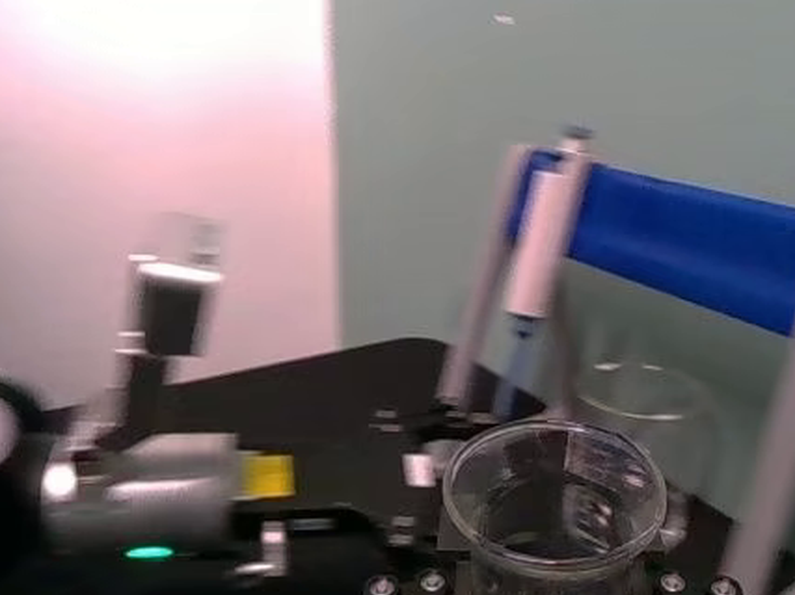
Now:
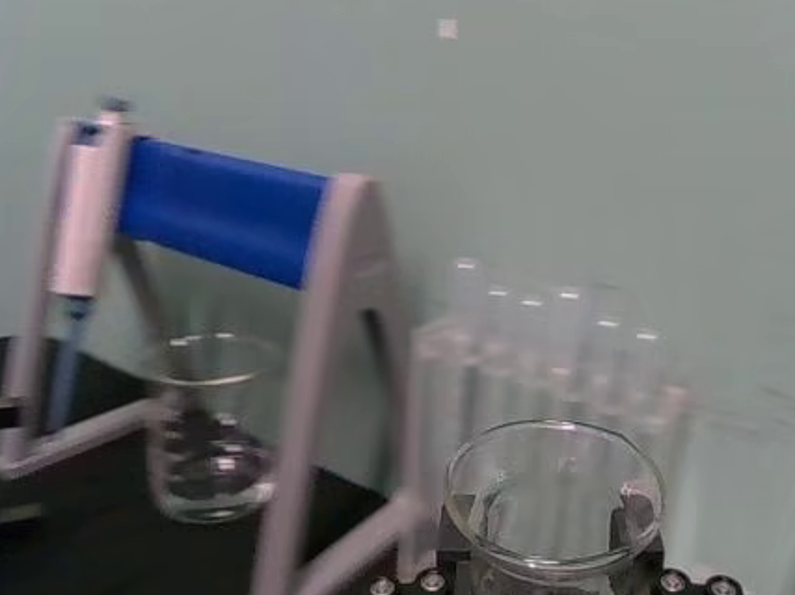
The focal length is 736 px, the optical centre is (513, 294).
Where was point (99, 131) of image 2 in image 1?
[563, 158]
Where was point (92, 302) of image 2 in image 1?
[538, 323]
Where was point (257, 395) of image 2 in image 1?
[689, 434]
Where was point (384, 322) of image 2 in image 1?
out of view
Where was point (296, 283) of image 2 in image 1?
[780, 327]
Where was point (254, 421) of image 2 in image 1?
[679, 459]
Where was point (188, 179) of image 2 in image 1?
[652, 208]
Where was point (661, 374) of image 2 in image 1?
out of view
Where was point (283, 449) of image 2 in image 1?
[755, 505]
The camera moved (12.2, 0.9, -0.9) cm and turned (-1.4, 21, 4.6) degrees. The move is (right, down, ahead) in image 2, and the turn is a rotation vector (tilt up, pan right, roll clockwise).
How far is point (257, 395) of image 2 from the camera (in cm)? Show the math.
In image 1: (689, 434)
Lens distortion: small
With the camera's turn undone = (689, 434) rotated by (1.4, -21, -4.6) degrees = (425, 409)
Parallax in x = 425 - 257 = 168 px
Pixels from centre = 425 - 513 = -88 px
Depth = (focal length * move right - pixels from centre * move ahead) / parallax = (736 * 12.2 - (-88) * (-0.9)) / 168 = (8979.2 - 79.2) / 168 = 8900 / 168 = 53.0 cm
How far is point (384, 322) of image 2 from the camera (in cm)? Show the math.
In image 1: out of view, so can't triangulate
Depth by eye: about 46.0 cm
